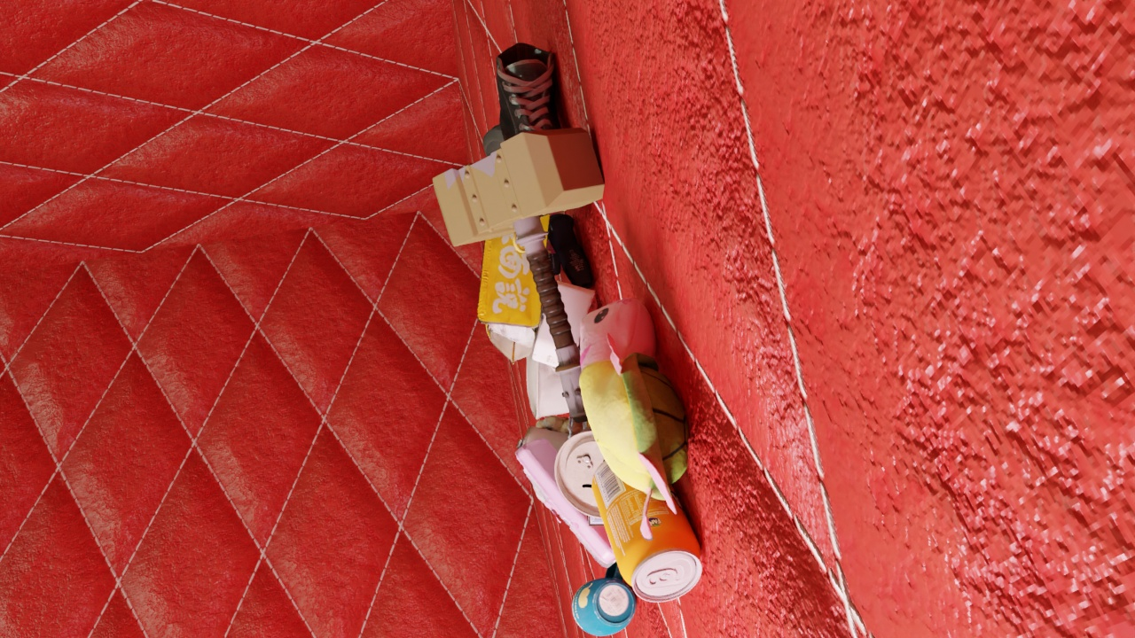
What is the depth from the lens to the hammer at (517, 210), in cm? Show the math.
Edges: (495, 150), (584, 420)
Real size parallel to the image plane ≈ 33.1 cm
Size in pixels = √((584 - 495)² + (420 - 150)²) = 284 px
Focal length ≈ 810 px
Distance = focal length × real size / size in pixels = 810 × 33.1 / 284 = 94.4 cm
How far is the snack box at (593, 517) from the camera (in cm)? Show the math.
Edges: (595, 443), (594, 525)
Real size parallel to the image plane ≈ 10.7 cm
Size in pixels = √((595 - 594)² + (525 - 443)²) = 82 px
Distance = focal length × real size / size in pixels = 810 × 10.7 / 82 = 105.7 cm
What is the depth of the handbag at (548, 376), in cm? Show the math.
Edges: (543, 318), (559, 416)
Real size parallel to the image plane ≈ 14.9 cm
Size in pixels = √((559 - 543)² + (416 - 318)²) = 99 px
Distance = focal length × real size / size in pixels = 810 × 14.9 / 99 = 121.9 cm
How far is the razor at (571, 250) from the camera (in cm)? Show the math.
Edges: (559, 213), (579, 286)
Real size parallel to the image plane ≈ 10.4 cm
Size in pixels = √((579 - 559)² + (286 - 213)²) = 76 px
Distance = focal length × real size / size in pixels = 810 × 10.4 / 76 = 110.8 cm
